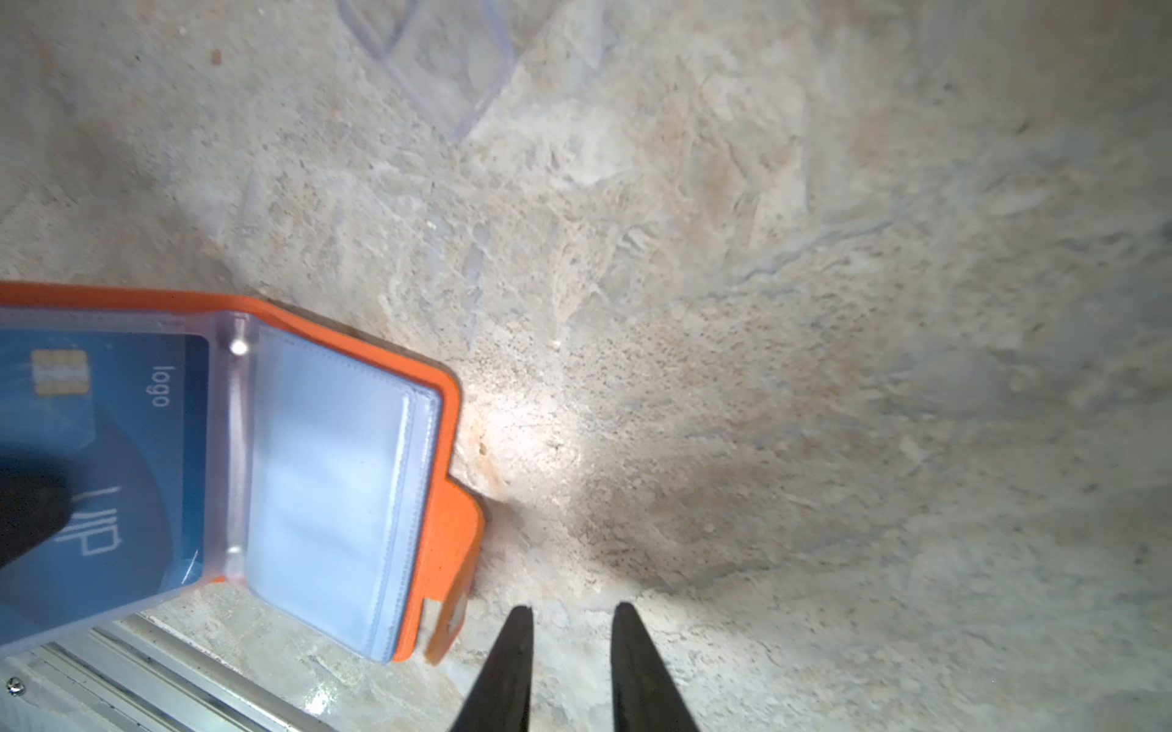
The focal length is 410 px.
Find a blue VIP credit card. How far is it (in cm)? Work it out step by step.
Pixel: (104, 398)
Endpoints: (104, 332), (104, 612)
Span in pixels = 612 - 332 = 280 px
Physical span ≈ 7.5 cm
Distance from the camera = focal length * physical span / span in pixels = 410 * 7.5 / 280 = 11.0 cm
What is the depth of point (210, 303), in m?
0.12
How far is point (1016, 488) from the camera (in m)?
0.09
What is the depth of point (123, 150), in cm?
12.7
